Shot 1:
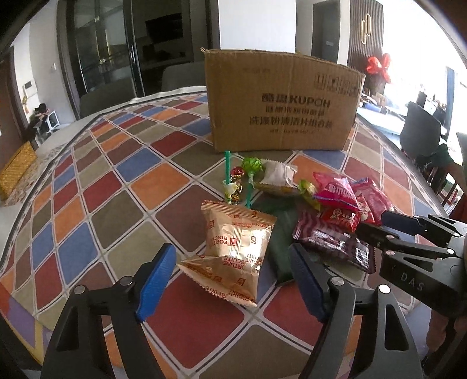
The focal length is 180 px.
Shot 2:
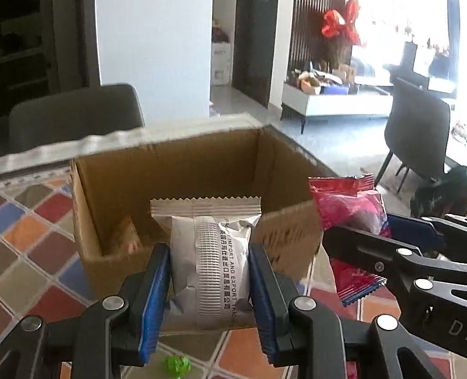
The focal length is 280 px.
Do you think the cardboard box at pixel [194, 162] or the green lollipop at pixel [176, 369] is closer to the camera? green lollipop
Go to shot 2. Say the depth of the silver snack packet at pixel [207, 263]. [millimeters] 105
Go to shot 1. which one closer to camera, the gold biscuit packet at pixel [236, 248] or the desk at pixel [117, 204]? gold biscuit packet
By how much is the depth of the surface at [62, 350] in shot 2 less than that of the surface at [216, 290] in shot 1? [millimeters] 59
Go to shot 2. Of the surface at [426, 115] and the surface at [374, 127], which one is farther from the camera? surface at [374, 127]
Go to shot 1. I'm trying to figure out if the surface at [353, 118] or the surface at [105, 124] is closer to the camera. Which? surface at [353, 118]
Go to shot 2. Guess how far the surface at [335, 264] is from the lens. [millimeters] 144
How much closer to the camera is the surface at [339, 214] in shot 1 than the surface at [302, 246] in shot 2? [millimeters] 105
